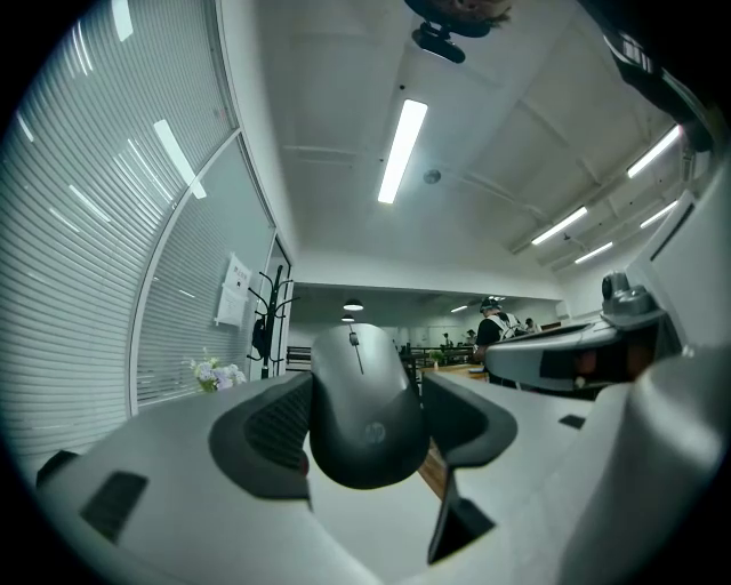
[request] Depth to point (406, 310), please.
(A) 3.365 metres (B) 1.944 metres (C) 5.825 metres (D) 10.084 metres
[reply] C
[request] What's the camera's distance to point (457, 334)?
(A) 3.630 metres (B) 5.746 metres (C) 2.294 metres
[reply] B
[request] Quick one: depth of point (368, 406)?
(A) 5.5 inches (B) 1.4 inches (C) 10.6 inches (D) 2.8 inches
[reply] D
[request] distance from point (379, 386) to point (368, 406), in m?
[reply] 0.011 metres
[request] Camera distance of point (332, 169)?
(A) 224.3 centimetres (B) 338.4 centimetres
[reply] A
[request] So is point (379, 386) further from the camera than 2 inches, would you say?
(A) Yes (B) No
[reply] A
